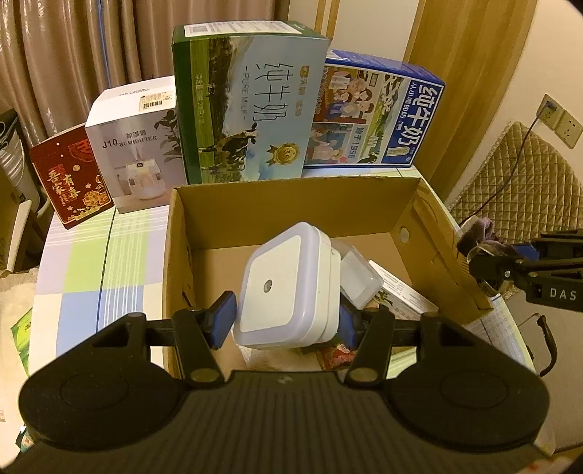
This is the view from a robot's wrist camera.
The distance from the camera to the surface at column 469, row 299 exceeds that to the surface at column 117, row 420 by 228 mm.
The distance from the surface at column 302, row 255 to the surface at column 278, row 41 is 289 mm.
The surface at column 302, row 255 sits 123 mm from the camera.
